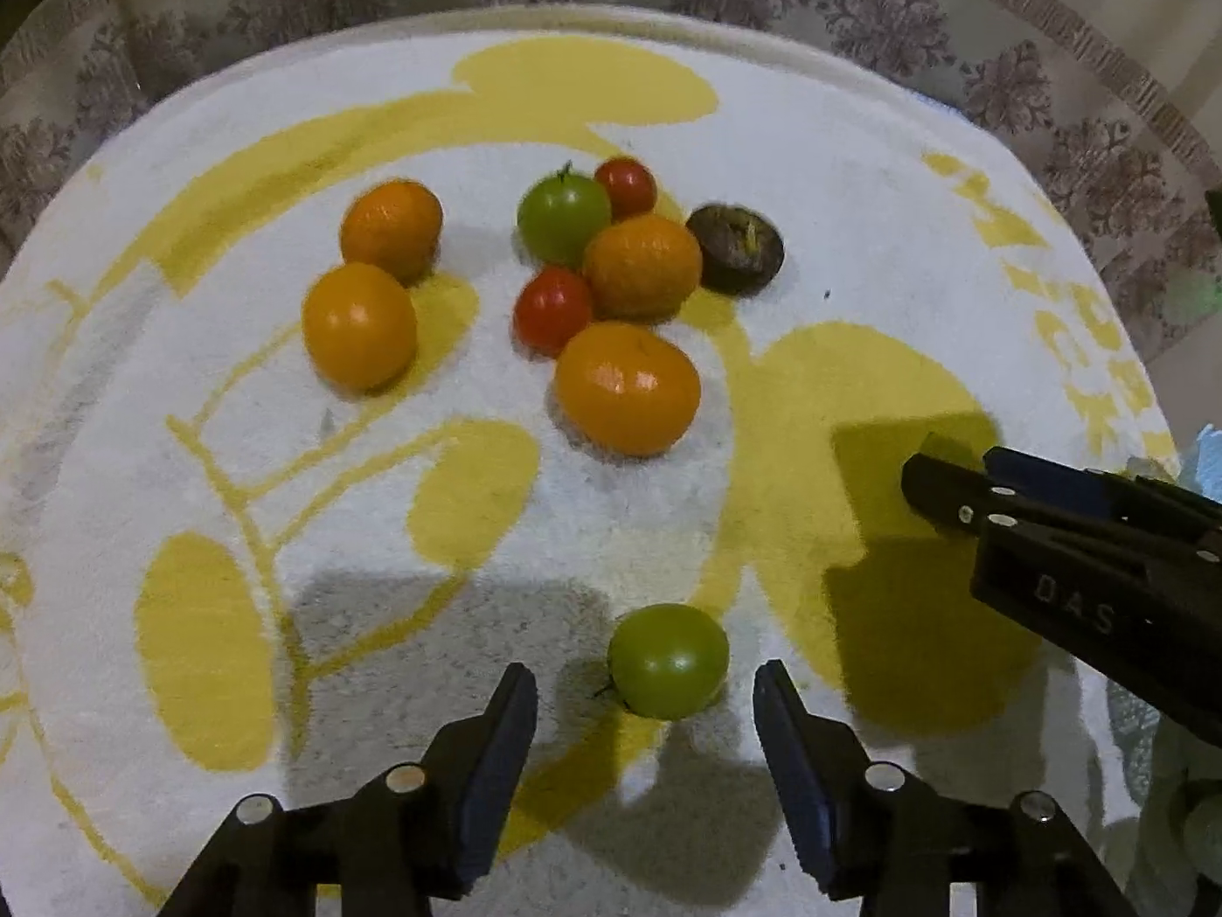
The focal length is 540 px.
Cropping away the half of the image with the part of the towel at x=225, y=577, which half would be kept, right or left? Answer: right
If the robot must leave behind whichever item appears nearer the bottom of the photo, which of the green tomato at x=667, y=656 or the dark round fruit at x=739, y=246 does it take? Answer: the dark round fruit
